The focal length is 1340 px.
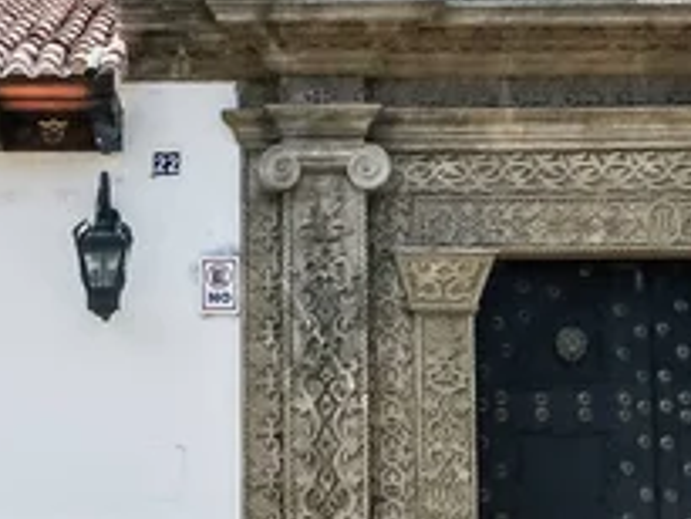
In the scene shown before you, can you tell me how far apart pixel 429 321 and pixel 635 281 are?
1082mm

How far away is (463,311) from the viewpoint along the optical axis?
6.42m

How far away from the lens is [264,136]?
644 centimetres

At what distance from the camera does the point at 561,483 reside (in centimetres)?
657

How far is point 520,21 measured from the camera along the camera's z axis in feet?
21.1

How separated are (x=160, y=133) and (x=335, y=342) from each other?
4.29 feet

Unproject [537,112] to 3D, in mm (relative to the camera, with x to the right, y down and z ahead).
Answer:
(890, -689, 6544)

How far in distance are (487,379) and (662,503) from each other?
1000mm

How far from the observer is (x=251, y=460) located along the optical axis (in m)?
6.19

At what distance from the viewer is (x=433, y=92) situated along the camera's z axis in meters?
6.57

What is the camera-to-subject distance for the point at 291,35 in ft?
20.8

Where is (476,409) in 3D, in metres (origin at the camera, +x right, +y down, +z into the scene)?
(0.62, 0.72, 6.53)

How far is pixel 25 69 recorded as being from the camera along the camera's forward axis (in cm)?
598

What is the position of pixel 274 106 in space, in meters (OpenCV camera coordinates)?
(-0.34, -0.73, 6.39)

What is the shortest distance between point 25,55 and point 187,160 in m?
0.91

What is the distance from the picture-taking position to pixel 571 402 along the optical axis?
261 inches

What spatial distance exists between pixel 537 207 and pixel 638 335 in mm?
815

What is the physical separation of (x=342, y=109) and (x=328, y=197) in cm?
42
